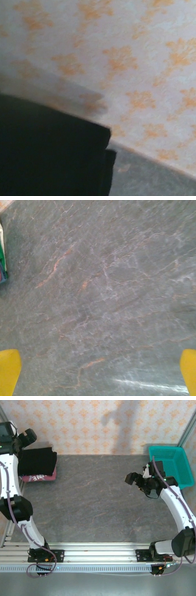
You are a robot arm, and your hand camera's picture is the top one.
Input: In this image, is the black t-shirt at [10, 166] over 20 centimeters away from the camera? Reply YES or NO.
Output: YES
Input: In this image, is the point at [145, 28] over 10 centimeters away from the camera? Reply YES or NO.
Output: YES
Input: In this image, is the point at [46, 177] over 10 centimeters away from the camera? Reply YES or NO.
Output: YES
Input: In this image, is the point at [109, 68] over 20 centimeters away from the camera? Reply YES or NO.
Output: YES
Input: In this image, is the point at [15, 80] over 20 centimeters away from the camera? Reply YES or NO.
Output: YES
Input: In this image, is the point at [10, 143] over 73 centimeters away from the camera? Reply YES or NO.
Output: NO
